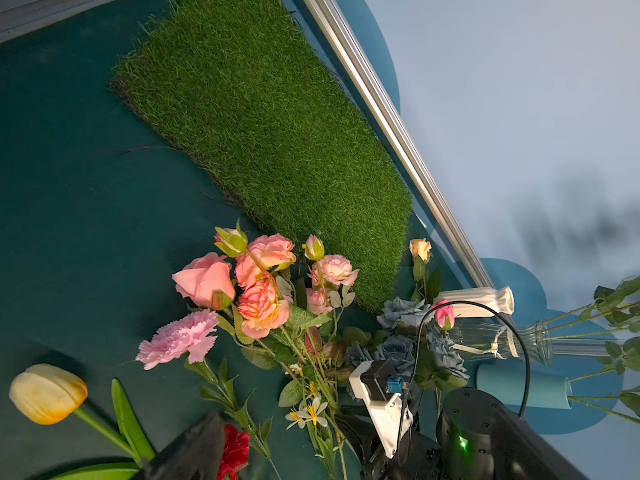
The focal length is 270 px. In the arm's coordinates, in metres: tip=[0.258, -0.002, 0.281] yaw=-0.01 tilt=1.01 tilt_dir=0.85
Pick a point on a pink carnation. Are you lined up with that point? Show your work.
Pink carnation: at (181, 337)
Spot straight below the gripper: (172, 356)
Error right in the picture ≈ -0.006 m, after correcting for the viewing angle (in raw pixels, the point is right of the landing spot)
Error up in the picture ≈ 0.019 m
Picture right, in the arm's axes = (cos(yaw), sin(yaw)) = (cos(-0.01), sin(-0.01)) = (1.000, -0.010)
Picture up, in the arm's axes = (-sin(yaw), cos(yaw)) = (0.010, 1.000)
Move = error right × picture right + error up × picture up = -0.006 × (1.000, -0.010) + 0.019 × (0.010, 1.000) = (-0.006, 0.019) m
New position = tip + move = (0.258, -0.002) + (-0.006, 0.019) = (0.252, 0.017) m
Distance to move = √((-0.006)² + 0.019²) = 0.01992 m
Lined up (within 0.02 m)? 0.01992 < 0.02, so yes
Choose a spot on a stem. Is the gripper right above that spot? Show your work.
Stem: at (104, 431)
Spot straight below the gripper: (172, 356)
Error right in the picture ≈ -0.044 m
Error up in the picture ≈ -0.054 m
Picture right, in the arm's axes = (cos(yaw), sin(yaw)) = (cos(-0.01), sin(-0.01)) = (1.000, -0.010)
Picture up, in the arm's axes = (-sin(yaw), cos(yaw)) = (0.010, 1.000)
Move = error right × picture right + error up × picture up = -0.044 × (1.000, -0.010) + (-0.054) × (0.010, 1.000) = (-0.045, -0.054) m
New position = tip + move = (0.258, -0.002) + (-0.045, -0.054) = (0.213, -0.056) m
Distance to move = √((-0.045)² + (-0.054)²) = 0.070 m
Lined up (within 0.02 m)? 0.070 ≥ 0.02, so no
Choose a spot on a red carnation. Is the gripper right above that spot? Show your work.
Red carnation: at (235, 459)
Spot straight below the gripper: (172, 356)
Error right in the picture ≈ 0.060 m
Error up in the picture ≈ -0.096 m
Picture right, in the arm's axes = (cos(yaw), sin(yaw)) = (cos(-0.01), sin(-0.01)) = (1.000, -0.010)
Picture up, in the arm's axes = (-sin(yaw), cos(yaw)) = (0.010, 1.000)
Move = error right × picture right + error up × picture up = 0.060 × (1.000, -0.010) + (-0.096) × (0.010, 1.000) = (0.059, -0.097) m
New position = tip + move = (0.258, -0.002) + (0.059, -0.097) = (0.317, -0.099) m
Distance to move = √(0.059² + (-0.097)²) = 0.114 m
Lined up (within 0.02 m)? 0.114 ≥ 0.02, so no
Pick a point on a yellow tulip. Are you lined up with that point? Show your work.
Yellow tulip: at (48, 392)
Spot straight below the gripper: (172, 356)
Error right in the picture ≈ -0.083 m
Error up in the picture ≈ -0.017 m
Picture right, in the arm's axes = (cos(yaw), sin(yaw)) = (cos(-0.01), sin(-0.01)) = (1.000, -0.010)
Picture up, in the arm's axes = (-sin(yaw), cos(yaw)) = (0.010, 1.000)
Move = error right × picture right + error up × picture up = -0.083 × (1.000, -0.010) + (-0.017) × (0.010, 1.000) = (-0.083, -0.016) m
New position = tip + move = (0.258, -0.002) + (-0.083, -0.016) = (0.175, -0.018) m
Distance to move = √((-0.083)² + (-0.016)²) = 0.085 m
Lined up (within 0.02 m)? 0.085 ≥ 0.02, so no
